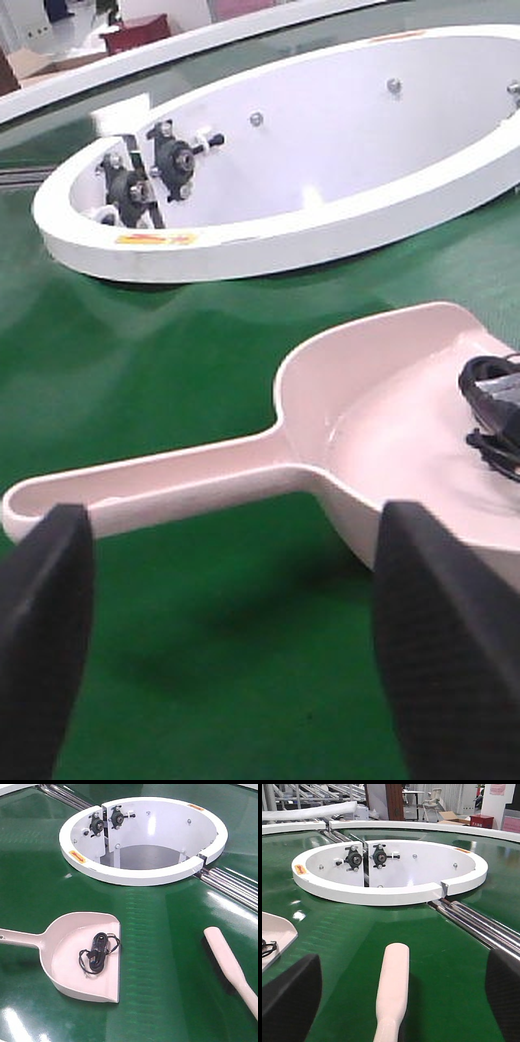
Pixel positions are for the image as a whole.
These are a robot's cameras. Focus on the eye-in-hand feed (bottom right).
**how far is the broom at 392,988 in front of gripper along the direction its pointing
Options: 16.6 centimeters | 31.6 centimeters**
16.6 centimeters

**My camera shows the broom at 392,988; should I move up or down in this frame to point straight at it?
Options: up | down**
down

